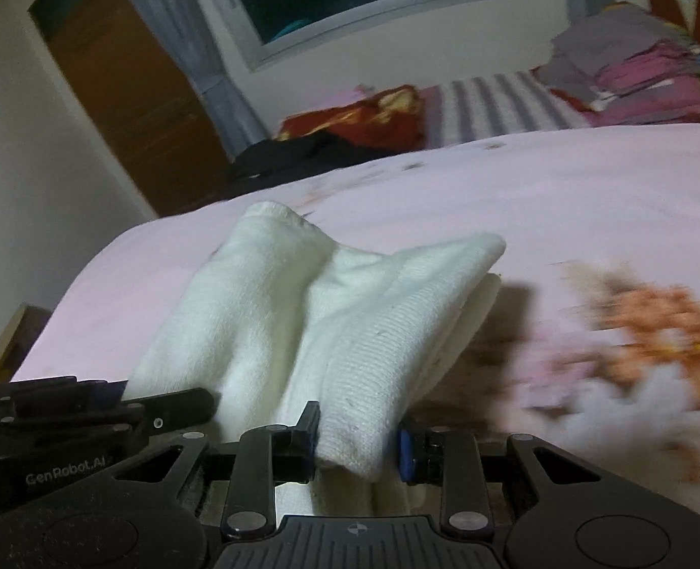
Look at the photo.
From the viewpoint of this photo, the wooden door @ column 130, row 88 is 65 in away.
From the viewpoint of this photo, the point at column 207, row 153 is 76 in away.
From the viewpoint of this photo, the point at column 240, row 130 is 68 in away.
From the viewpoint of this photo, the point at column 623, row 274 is 9 in away.
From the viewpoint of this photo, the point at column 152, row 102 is 67 in away.
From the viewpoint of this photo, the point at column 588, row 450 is 6 in away.
